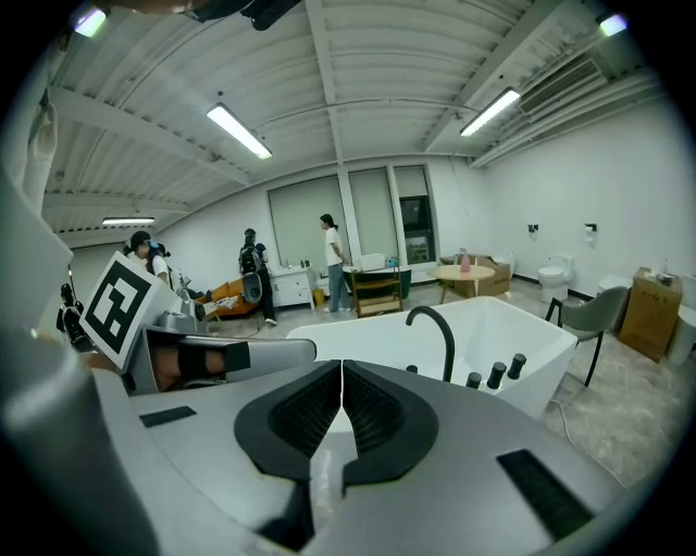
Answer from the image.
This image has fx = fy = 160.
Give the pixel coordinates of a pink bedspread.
There isn't a pink bedspread in this view.
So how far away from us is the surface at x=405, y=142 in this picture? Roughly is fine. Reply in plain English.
Around 2.5 meters.
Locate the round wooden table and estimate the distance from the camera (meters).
x=470, y=273, 1.2 meters
